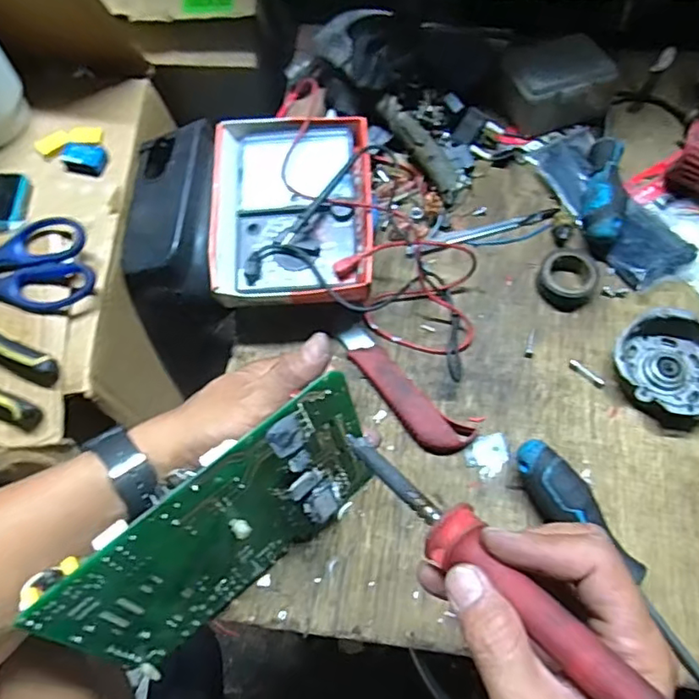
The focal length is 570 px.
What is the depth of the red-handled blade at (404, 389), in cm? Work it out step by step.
Edges: (337, 336), (462, 450)
True size across the line of sight ~ 13.8 cm
Size in the image = sqrt((462 - 337)**2 + (450 - 336)**2) = 169 px
Distance from the camera = focal length * true size / size in the image = 570 * 13.8 / 169 = 46.5 cm
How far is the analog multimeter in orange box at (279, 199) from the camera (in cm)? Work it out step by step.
Edges: (287, 118), (287, 304)
True size across the line of sight ~ 16.1 cm
Size in the image = 304 - 118 = 186 px
Distance from the camera = focal length * true size / size in the image = 570 * 16.1 / 186 = 49.3 cm
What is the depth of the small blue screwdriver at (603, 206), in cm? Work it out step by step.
Edges: (614, 138), (595, 259)
True size across the line of sight ~ 11.0 cm
Size in the image = sqrt((614 - 595)**2 + (259 - 138)**2) = 122 px
Distance from the camera = focal length * true size / size in the image = 570 * 11.0 / 122 = 51.4 cm
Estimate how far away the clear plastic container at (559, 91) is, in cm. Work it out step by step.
Edges: (499, 84), (618, 84)
True size across the line of sight ~ 11.8 cm
Size in the image = 618 - 499 = 119 px
Distance from the camera = focal length * true size / size in the image = 570 * 11.8 / 119 = 56.5 cm
